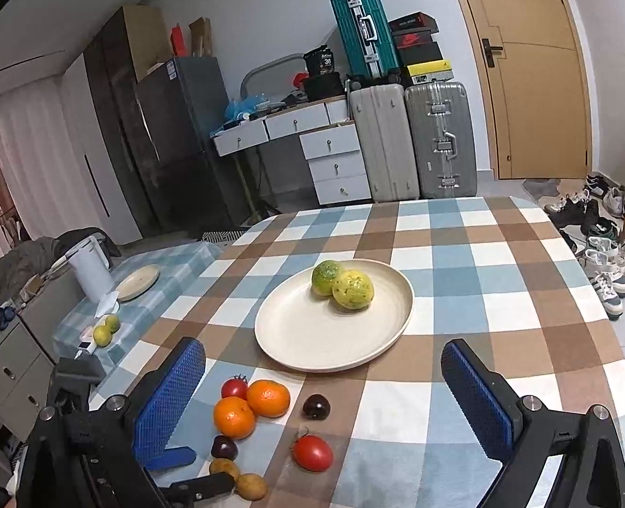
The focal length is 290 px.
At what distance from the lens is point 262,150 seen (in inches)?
88.36

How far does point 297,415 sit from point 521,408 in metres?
0.244

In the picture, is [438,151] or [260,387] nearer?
[260,387]

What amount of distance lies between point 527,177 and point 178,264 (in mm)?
2506

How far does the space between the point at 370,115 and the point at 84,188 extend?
3.357m

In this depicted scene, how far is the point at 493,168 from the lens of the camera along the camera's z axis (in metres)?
1.869

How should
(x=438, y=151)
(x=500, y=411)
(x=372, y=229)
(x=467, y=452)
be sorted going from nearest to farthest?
(x=500, y=411)
(x=467, y=452)
(x=372, y=229)
(x=438, y=151)

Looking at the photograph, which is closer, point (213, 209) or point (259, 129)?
point (259, 129)

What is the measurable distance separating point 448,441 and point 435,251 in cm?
31.8

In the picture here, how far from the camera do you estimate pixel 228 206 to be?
216.4 cm

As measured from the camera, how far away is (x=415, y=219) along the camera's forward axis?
0.562 metres

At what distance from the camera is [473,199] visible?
1.886ft

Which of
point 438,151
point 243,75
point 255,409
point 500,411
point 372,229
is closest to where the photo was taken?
point 500,411

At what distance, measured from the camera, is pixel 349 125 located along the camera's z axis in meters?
1.610

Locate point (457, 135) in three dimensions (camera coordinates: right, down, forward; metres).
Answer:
(0.825, -0.688, 1.391)

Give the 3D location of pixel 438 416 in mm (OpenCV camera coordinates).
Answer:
(114, 148, 211)

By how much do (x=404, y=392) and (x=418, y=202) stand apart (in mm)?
489

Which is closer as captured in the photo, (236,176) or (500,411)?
(500,411)

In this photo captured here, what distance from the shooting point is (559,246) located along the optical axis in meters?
0.347

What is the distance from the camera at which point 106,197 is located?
275.7 centimetres

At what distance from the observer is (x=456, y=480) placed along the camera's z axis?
0.500ft

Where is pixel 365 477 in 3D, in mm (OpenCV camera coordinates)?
(42, 186, 181)

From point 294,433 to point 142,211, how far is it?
3135 millimetres
